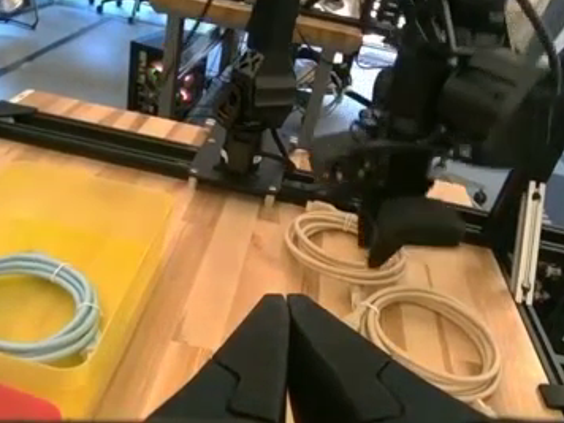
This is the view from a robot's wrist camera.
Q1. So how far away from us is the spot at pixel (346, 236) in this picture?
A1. 67.4 centimeters

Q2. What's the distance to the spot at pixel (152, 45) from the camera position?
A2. 256.3 centimeters

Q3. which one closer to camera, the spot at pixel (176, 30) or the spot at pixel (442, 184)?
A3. the spot at pixel (442, 184)

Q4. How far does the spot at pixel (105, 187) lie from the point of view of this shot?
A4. 57.9 centimeters

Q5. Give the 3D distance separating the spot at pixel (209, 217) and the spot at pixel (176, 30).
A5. 149.6 centimeters

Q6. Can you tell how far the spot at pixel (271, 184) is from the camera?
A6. 69.9 centimeters

